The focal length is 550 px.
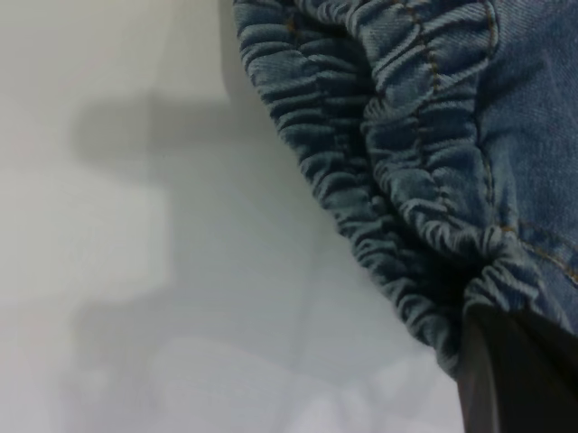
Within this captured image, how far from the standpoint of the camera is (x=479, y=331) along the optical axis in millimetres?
110

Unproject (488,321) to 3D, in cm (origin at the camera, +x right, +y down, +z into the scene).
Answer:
(3.9, 2.0, 11.3)

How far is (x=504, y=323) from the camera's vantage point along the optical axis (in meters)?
0.112

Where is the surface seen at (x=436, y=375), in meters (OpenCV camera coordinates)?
(0.065, 0.070, 0.254)

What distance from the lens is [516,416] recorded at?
0.266ft

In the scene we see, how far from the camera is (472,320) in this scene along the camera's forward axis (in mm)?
116

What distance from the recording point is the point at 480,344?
10.6 centimetres

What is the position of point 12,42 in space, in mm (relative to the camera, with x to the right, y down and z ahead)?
(-103, -66, 203)

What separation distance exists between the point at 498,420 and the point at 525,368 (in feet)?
0.061

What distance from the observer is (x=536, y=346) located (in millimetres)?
103

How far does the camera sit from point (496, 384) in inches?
3.59

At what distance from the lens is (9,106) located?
205 mm

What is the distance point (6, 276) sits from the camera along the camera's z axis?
0.211 metres
